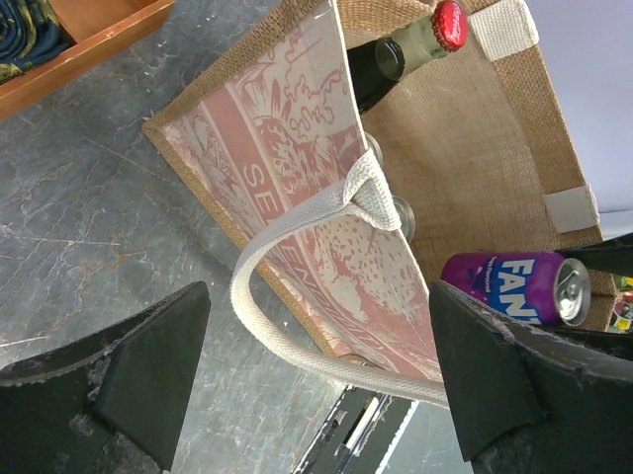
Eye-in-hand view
1. What's the camera's distance to the spot at 405,118? Use a full sentence.
The range from the camera to the spot at 405,118 is 13.7 inches.
2. Next, the distance between the spot at 444,99 and the spot at 37,441. Use a full sentence.
The distance separating the spot at 444,99 and the spot at 37,441 is roughly 13.0 inches.
3. Can you tell how far the spot at 389,154 is from the camera? Use a full sentence.
The distance between the lens and the spot at 389,154 is 15.6 inches.
